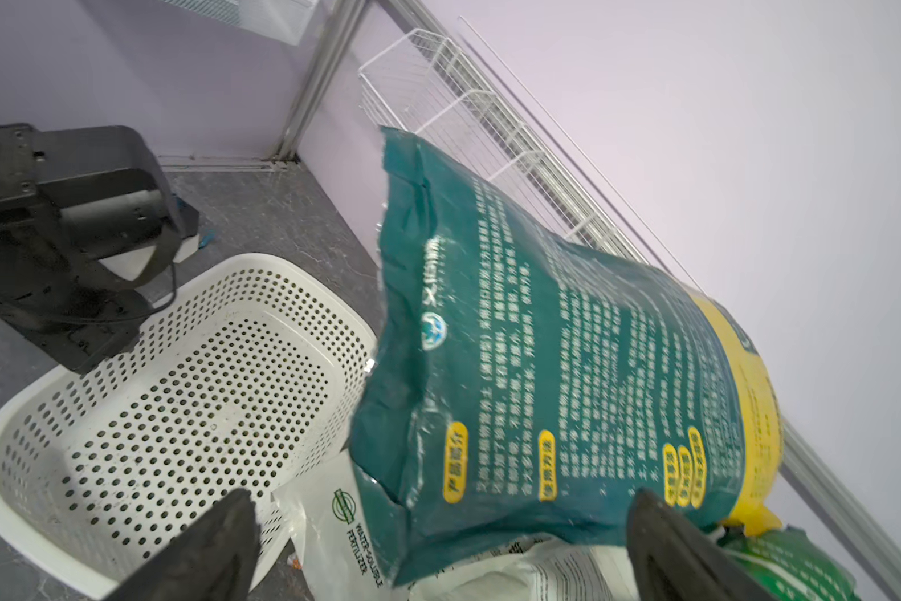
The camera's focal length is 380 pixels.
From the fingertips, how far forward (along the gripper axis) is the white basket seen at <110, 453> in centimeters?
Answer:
20.4 centimetres
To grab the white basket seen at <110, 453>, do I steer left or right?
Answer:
left
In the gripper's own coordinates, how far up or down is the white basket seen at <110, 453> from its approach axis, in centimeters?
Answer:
down 20.7 centimetres
